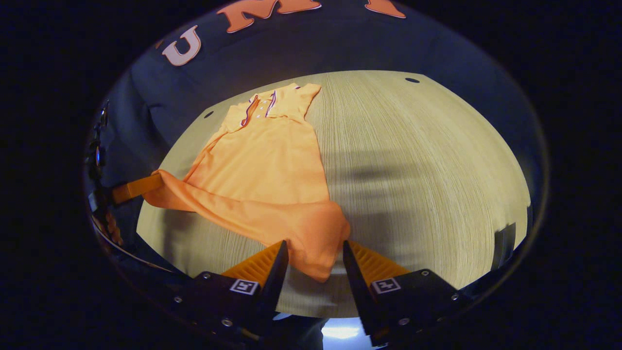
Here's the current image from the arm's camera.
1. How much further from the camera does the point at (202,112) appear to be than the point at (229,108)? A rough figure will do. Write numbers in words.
Twelve centimetres
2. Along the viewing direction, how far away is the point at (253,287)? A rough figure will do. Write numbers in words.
Six centimetres
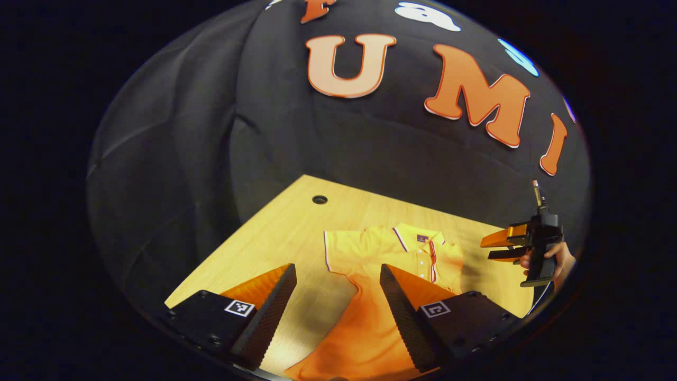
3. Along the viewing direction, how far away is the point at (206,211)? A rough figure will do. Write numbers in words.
Fifty-eight centimetres
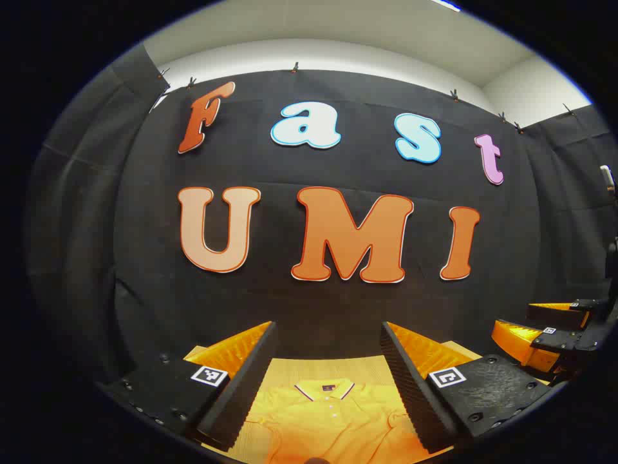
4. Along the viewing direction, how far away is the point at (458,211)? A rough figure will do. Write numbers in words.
Sixty-three centimetres
